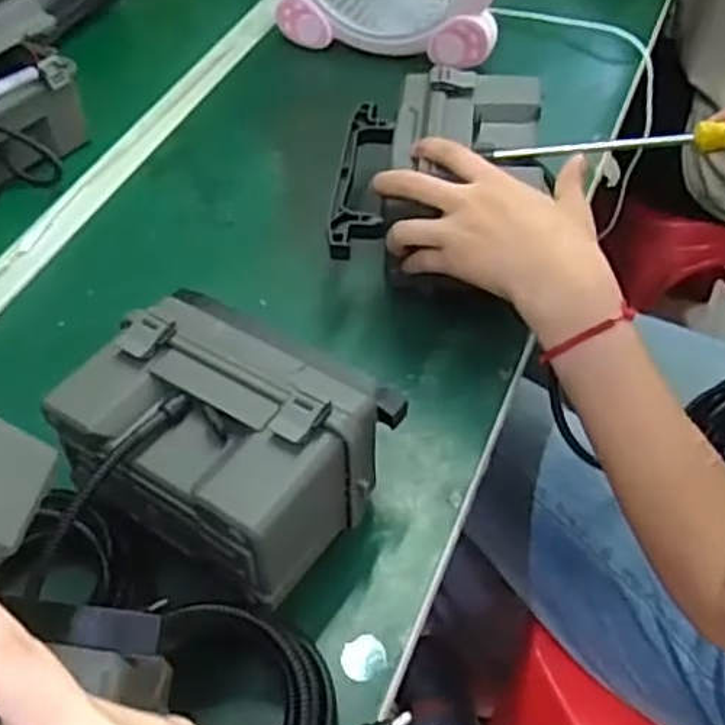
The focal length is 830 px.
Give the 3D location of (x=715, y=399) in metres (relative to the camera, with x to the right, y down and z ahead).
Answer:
(0.305, 0.032, 0.734)

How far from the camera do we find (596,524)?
2.121ft

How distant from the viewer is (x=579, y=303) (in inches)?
18.99

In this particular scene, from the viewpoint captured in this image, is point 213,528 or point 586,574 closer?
point 213,528

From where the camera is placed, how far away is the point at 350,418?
455mm

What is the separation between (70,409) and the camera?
1.510ft

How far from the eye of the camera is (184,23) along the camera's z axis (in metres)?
1.446

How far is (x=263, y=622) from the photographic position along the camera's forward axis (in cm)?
44.7

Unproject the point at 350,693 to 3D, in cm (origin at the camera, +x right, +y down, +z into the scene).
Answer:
(-0.7, 17.9, 45.6)

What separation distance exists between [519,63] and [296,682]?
730 mm

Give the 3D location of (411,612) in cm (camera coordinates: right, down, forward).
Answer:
(2.7, 14.3, 48.0)

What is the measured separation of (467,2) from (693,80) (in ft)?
1.190

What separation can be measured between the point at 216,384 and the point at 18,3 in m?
0.457

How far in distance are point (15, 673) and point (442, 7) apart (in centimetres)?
72.8

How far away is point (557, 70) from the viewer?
900 mm

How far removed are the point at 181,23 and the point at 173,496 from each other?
4.031ft

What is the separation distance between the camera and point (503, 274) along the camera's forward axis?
20.06 inches

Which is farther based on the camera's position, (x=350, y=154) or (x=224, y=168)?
(x=224, y=168)

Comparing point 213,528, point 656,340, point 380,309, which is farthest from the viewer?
point 656,340

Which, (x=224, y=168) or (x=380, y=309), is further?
(x=224, y=168)

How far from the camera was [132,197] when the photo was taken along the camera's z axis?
28.49 inches

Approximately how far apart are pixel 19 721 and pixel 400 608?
282 mm

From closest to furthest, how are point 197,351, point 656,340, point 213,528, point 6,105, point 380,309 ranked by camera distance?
1. point 213,528
2. point 197,351
3. point 380,309
4. point 6,105
5. point 656,340
